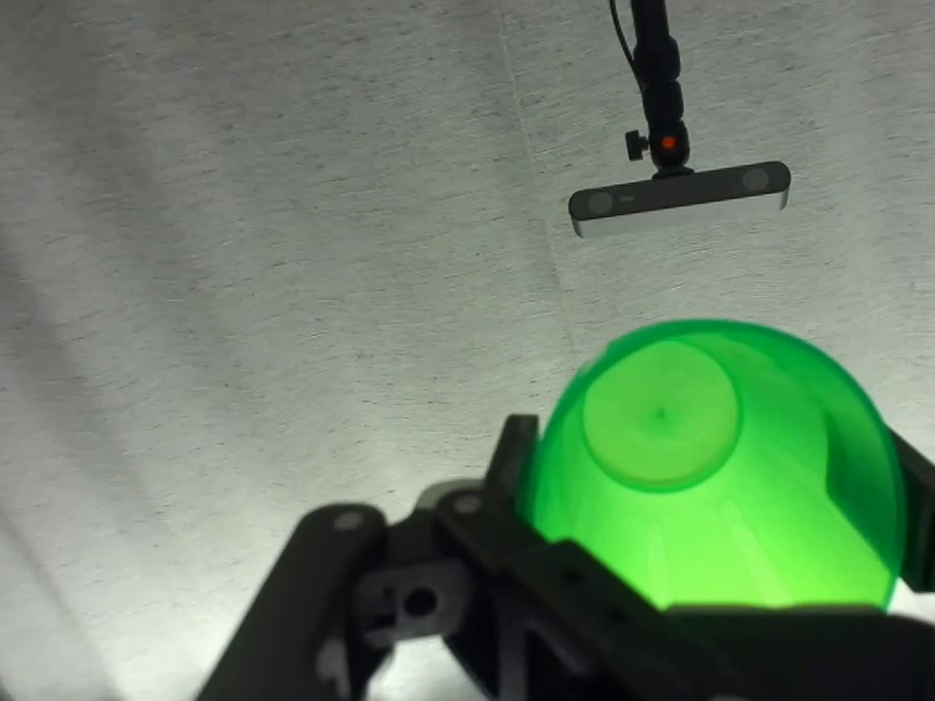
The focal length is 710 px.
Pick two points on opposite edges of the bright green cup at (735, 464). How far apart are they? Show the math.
Real span ≈ 7.1 cm
Endpoints: (531, 464), (897, 464)
Apparent span = 897 − 531 = 366 px
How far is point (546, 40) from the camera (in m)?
0.920
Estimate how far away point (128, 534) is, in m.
1.349
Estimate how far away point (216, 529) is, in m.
1.331
